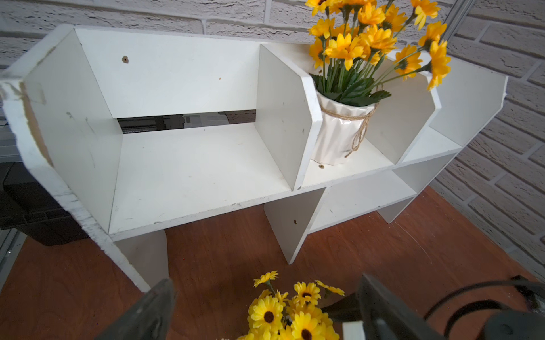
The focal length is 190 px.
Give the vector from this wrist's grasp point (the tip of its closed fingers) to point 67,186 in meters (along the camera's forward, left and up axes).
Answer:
(0.028, 0.131, 0.042)

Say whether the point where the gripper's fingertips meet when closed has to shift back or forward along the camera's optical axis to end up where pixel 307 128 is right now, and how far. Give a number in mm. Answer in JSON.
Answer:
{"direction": "forward", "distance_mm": 82}

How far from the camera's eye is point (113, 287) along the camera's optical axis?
1.136 ft

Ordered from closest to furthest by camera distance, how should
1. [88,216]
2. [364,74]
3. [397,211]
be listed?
[88,216]
[364,74]
[397,211]

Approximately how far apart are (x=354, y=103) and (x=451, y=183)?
0.704m

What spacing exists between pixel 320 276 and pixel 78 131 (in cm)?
44.0

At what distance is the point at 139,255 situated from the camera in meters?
0.234

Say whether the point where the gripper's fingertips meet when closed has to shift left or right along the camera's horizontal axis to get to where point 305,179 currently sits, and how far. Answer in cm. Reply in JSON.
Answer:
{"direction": "right", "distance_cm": 4.6}

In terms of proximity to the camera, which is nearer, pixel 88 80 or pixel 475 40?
pixel 88 80

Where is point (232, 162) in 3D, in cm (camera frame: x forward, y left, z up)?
(24.6, 4.8, 1.2)

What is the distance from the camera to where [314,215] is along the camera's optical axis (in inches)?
11.97

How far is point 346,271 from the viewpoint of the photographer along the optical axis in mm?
425

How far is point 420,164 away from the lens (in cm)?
43.5

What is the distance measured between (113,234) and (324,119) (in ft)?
0.793

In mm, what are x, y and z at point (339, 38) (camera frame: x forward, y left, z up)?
(183, -68, 122)

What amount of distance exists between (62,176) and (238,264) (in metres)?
0.340

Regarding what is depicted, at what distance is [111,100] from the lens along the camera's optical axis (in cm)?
21.3

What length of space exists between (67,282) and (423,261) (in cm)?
75.4

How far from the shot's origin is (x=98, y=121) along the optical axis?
185mm

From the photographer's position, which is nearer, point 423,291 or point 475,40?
point 423,291

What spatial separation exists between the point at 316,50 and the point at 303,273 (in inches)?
15.23

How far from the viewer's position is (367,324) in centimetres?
8.8

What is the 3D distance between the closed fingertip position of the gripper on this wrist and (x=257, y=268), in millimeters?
339

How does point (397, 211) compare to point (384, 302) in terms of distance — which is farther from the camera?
point (397, 211)

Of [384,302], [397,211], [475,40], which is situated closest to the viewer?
[384,302]

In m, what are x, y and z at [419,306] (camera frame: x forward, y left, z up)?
(0.397, -0.314, -0.262)

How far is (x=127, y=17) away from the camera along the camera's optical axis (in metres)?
0.348
